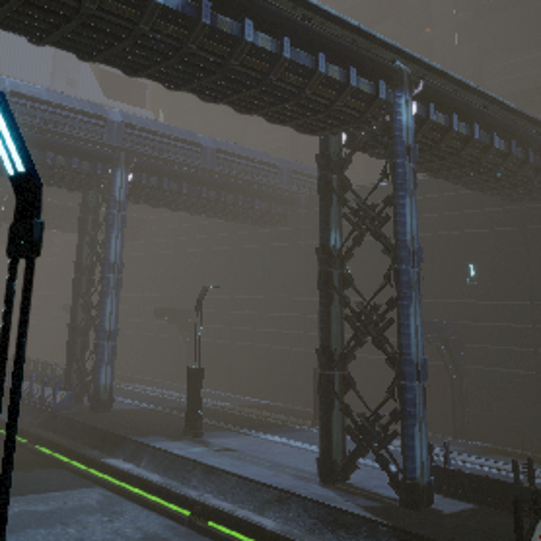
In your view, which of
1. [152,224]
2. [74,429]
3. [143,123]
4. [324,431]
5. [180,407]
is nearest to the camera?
[324,431]

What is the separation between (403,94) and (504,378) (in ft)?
51.6

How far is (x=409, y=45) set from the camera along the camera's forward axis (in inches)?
1962

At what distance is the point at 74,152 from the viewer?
27.1m

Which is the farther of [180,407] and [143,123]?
[180,407]

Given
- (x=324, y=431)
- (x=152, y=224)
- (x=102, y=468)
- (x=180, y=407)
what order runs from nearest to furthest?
(x=324, y=431), (x=102, y=468), (x=180, y=407), (x=152, y=224)

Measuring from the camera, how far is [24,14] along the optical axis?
11450 mm

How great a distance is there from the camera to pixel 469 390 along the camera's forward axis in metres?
31.3

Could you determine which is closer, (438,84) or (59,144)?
(438,84)

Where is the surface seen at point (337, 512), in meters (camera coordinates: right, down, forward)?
(1.43, 5.81, 17.48)

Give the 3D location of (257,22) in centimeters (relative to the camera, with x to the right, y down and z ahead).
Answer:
(-29, -599, 1447)

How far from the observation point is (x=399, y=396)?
1807 cm

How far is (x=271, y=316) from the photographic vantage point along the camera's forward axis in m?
39.1

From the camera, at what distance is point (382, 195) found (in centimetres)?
3445

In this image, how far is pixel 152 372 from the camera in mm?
46721

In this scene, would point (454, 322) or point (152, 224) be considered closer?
point (454, 322)

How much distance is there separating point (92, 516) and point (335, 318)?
29.4ft

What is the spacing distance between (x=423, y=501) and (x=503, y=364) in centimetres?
1345

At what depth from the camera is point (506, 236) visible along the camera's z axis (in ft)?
99.1

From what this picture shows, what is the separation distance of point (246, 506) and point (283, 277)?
21.0 m

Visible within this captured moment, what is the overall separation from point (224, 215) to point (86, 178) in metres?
9.77

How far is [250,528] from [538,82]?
38.3 m

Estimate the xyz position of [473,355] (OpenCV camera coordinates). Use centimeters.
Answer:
(859, 337, 3102)
